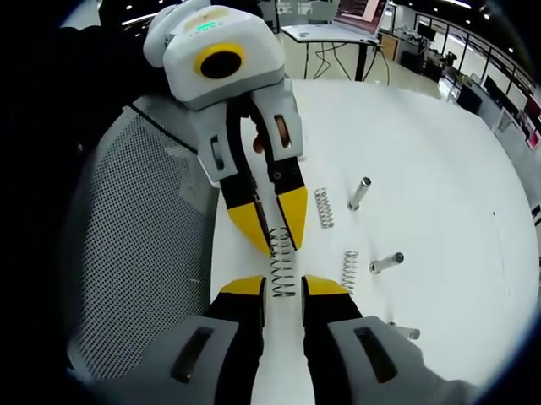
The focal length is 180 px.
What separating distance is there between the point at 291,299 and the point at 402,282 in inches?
5.55

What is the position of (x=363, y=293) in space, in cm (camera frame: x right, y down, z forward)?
(9.8, 10.7, 16.9)

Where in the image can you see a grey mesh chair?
(135, 252)

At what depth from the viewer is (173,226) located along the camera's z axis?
0.207m

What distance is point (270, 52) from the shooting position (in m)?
0.074

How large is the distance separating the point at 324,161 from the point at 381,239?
0.145 m

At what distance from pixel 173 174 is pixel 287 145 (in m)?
0.180

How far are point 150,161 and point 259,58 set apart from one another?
0.187 metres

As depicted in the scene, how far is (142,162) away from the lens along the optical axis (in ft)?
0.561

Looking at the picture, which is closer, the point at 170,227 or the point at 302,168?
the point at 170,227

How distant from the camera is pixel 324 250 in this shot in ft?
0.662

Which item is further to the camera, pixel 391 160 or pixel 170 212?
pixel 391 160

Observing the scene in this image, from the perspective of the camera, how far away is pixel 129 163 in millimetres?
153

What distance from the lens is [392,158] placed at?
0.266 metres

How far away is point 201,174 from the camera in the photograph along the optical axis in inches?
10.77

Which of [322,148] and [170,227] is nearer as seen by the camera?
[170,227]

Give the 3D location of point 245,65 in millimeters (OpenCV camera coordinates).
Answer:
(-18, -76, 79)

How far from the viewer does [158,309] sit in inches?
5.72
